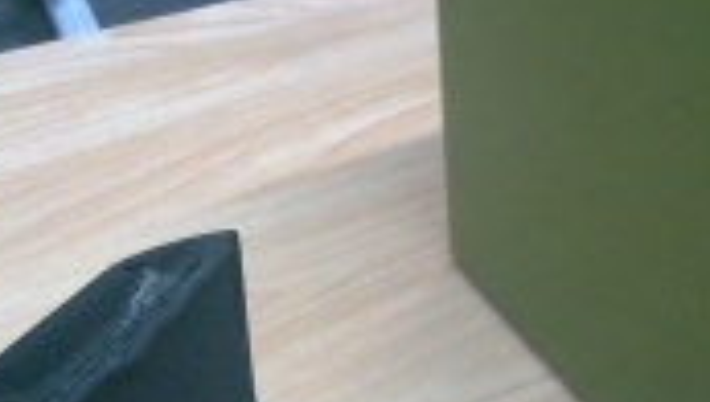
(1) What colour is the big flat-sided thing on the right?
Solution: It is olive green.
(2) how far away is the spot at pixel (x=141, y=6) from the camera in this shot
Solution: 1.842 m
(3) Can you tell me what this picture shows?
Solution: A blurry close view of a light wood-grain surface with a large green flat-sided object on the right and a dark angular piece at the lower left.
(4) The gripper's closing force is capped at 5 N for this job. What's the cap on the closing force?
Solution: 5 N
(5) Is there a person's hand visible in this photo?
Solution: No, there is no hand in view.
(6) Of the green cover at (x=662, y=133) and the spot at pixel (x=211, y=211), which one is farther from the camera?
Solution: the spot at pixel (x=211, y=211)
